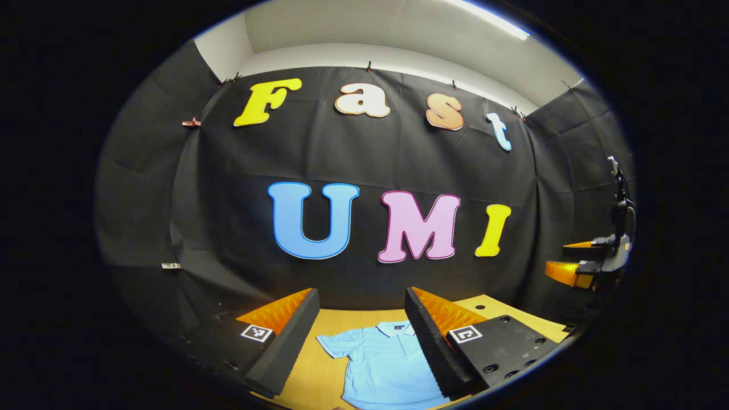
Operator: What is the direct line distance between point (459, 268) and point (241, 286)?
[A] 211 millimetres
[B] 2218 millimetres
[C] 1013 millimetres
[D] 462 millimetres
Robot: [C] 1013 millimetres
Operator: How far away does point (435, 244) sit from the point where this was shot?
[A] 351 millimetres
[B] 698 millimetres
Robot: [B] 698 millimetres
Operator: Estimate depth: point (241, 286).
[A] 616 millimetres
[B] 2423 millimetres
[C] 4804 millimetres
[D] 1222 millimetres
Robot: [A] 616 millimetres
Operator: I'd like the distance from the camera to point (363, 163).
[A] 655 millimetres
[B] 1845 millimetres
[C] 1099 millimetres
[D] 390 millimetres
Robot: [A] 655 millimetres
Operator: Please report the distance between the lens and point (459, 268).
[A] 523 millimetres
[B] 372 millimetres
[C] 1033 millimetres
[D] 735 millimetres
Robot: [D] 735 millimetres
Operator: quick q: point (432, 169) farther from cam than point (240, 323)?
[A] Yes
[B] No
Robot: [A] Yes
